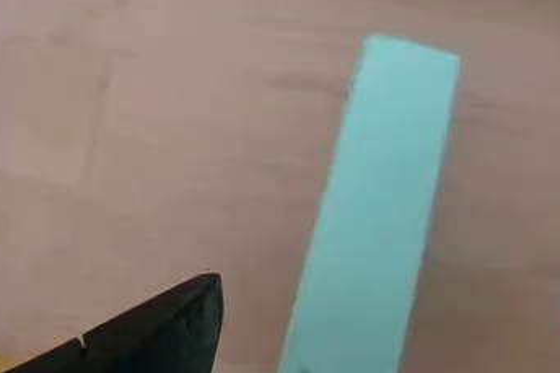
Q: how much do i slide the jaws over and up or down so they're lined up on the mint stapler near (x=365, y=246)
(Unit: centimeters)
A: 0.5 cm to the left, 0.1 cm up
Q: What's the remaining forward stroke to the mint stapler near (x=365, y=246)? (Unit: centimeters)
A: about 2.0 cm
